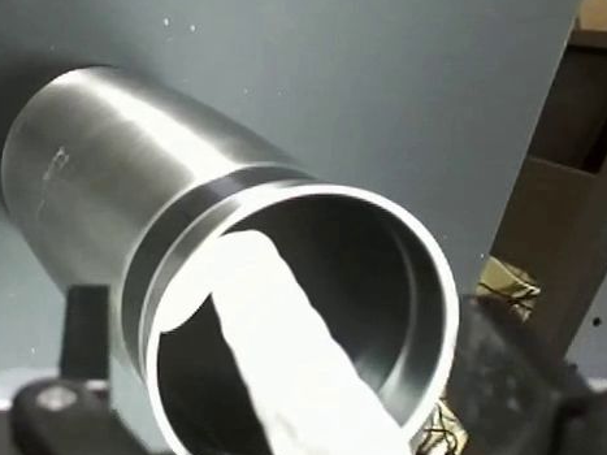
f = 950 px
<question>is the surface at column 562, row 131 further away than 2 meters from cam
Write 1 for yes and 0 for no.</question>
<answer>0</answer>
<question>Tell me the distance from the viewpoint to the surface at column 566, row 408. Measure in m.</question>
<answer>It's roughly 0.138 meters from the lens.</answer>
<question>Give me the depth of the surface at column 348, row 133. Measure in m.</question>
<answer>Maybe 0.492 meters.</answer>
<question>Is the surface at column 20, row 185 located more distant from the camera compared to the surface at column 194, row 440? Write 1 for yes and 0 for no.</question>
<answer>1</answer>
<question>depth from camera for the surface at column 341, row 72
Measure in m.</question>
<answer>0.481 meters.</answer>
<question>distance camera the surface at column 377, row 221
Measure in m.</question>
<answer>Approximately 0.260 meters.</answer>
